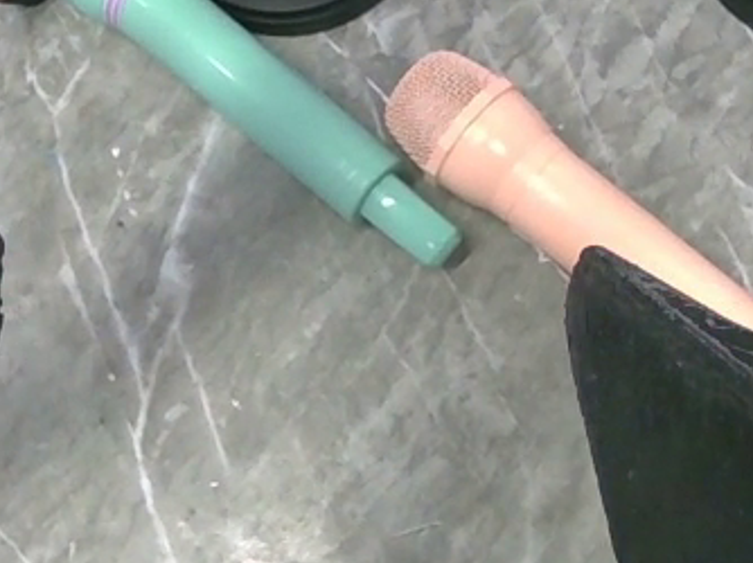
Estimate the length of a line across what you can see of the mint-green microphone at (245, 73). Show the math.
Real span ≈ 3.2 cm
Opposite edges: (214, 110), (266, 50)
Span in pixels = √((266 - 214)² + (110 - 50)²) = 79 px
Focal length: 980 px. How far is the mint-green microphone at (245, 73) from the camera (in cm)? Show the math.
Depth = focal length · real span / span in pixels = 980 · 3.2 / 79 = 39.7 cm
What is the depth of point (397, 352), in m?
0.365
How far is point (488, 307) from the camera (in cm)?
36.8
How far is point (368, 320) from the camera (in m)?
0.371
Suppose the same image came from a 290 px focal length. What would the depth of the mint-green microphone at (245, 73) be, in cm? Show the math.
Depth = focal length · real span / span in pixels = 290 · 3.2 / 79 = 11.7 cm
